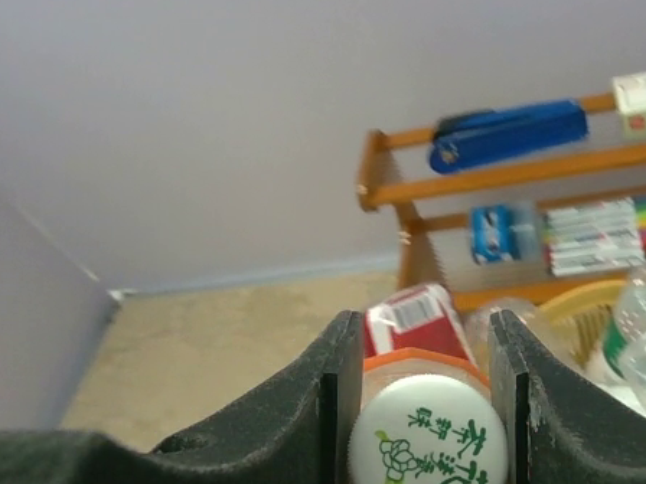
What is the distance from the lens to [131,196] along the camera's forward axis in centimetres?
99.9

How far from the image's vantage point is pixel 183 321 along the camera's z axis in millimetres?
1071

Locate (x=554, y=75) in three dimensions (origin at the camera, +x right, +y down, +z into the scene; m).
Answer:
(0.259, -0.187, 0.670)

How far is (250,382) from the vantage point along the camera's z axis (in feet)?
3.023

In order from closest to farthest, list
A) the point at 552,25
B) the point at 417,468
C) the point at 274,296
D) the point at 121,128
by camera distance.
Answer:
1. the point at 417,468
2. the point at 552,25
3. the point at 121,128
4. the point at 274,296

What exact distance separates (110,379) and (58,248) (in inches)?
9.89

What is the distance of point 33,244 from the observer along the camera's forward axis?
109.8cm

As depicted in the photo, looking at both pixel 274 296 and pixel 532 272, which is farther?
pixel 274 296

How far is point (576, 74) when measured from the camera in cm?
66.0

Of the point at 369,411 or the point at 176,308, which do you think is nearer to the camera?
the point at 369,411

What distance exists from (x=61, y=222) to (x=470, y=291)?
72.1cm

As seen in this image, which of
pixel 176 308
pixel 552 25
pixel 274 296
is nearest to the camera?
pixel 552 25

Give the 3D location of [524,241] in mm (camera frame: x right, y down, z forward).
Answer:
(209, -1, 624)

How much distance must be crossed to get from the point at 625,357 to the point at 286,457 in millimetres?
312

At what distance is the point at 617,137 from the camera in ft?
1.792

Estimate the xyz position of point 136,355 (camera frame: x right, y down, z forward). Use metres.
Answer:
(-0.294, 0.183, 1.063)

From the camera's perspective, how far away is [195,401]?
944 millimetres

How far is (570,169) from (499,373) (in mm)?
470

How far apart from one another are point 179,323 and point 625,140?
2.533 ft

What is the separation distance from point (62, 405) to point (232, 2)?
2.374 feet

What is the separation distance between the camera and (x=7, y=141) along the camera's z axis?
38.26 inches

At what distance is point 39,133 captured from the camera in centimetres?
94.5

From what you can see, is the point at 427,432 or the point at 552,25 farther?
the point at 552,25
